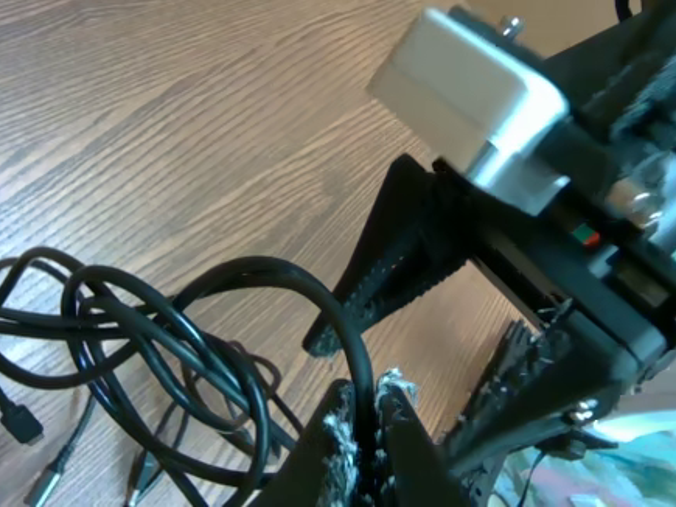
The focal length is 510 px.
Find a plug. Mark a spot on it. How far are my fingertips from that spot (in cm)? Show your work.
Where the fingertips would meet: at (367, 406), depth ≈ 9.5 cm
Plug: at (20, 422), depth ≈ 34.2 cm
Ahead = object depth − fingertip depth = 34.2 − 9.5 = 24.7 cm
Right of the fingertips ≈ -24.0 cm
Down from the fingertips ≈ 9.9 cm
Distance = √(ahead² + right² + down²) = √(24.7² + (-24.0)² + 9.9²) = 35.8 cm
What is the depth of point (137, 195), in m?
0.441
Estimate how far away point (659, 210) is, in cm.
14.8
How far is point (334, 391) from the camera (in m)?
0.087
